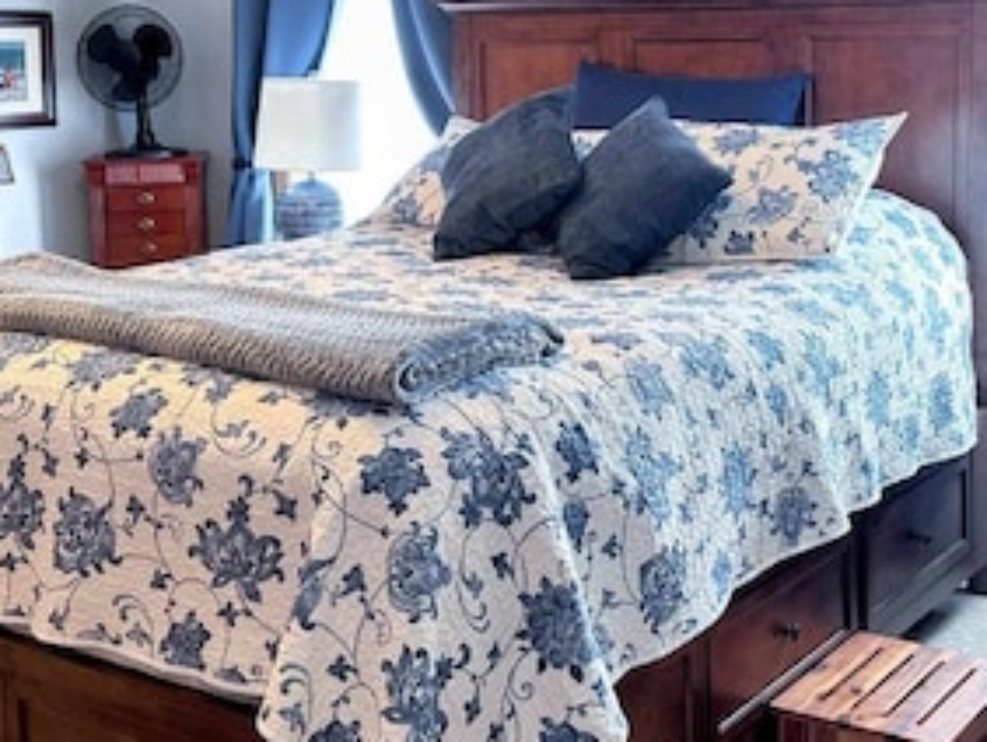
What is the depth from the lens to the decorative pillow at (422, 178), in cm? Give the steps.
Edges: (474, 120), (391, 227)
Physical size across the view ~ 35.4 cm
Size in pixels = sqrt((474 - 391)**2 + (227 - 120)**2) = 135 px
Focal length ~ 1520 px
Distance from the camera = focal length * physical size / size in pixels = 1520 * 35.4 / 135 = 398.6 cm
